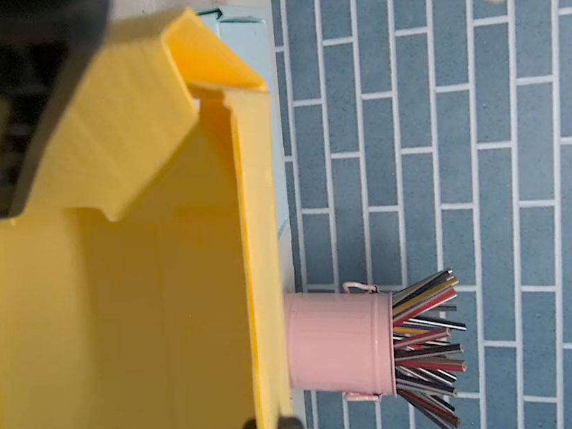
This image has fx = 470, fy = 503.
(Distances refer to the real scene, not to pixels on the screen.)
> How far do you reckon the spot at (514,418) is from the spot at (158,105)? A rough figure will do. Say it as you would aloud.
Six hundred fifty-one millimetres.
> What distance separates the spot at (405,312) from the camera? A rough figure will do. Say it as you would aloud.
Four hundred sixty-two millimetres.
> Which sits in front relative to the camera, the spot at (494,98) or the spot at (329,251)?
The spot at (494,98).
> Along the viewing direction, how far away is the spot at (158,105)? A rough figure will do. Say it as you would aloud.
Seventy millimetres.
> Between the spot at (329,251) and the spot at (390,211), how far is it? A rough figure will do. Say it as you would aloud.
Ninety millimetres.
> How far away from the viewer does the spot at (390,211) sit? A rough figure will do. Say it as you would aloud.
Five hundred seventy-seven millimetres.
